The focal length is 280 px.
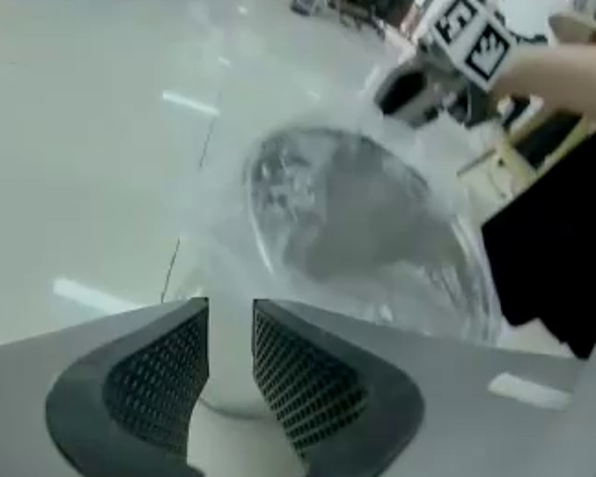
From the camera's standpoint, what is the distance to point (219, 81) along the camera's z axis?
2.551 feet

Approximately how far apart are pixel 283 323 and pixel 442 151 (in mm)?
1626

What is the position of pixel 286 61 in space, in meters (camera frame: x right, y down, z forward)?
(-0.019, -0.831, 1.150)

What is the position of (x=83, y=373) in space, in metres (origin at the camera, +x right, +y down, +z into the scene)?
(-0.050, 0.037, 0.056)

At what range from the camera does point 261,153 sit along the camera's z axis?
20.7cm

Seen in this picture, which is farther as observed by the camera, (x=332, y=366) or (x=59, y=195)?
(x=59, y=195)

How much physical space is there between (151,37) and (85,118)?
1.886 ft

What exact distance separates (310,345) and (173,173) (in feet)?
1.699

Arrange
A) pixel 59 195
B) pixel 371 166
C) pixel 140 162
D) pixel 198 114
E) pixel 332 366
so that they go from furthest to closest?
pixel 198 114, pixel 140 162, pixel 59 195, pixel 371 166, pixel 332 366

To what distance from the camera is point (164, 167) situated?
505mm

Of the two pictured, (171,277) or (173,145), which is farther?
(173,145)

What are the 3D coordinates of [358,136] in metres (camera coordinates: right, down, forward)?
(0.068, -0.106, 0.290)

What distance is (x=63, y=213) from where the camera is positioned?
35.3 centimetres

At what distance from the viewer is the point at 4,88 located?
35.5 cm

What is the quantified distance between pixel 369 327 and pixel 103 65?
0.899 m

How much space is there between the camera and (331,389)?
83mm

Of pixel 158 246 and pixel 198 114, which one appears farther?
pixel 198 114

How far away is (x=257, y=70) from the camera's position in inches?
37.46

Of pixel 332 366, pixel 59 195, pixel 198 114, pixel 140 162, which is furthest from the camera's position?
pixel 198 114

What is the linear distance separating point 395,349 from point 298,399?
40 mm

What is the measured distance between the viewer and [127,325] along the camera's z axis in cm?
8.1

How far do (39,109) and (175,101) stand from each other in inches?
13.80

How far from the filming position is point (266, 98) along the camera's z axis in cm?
85.4
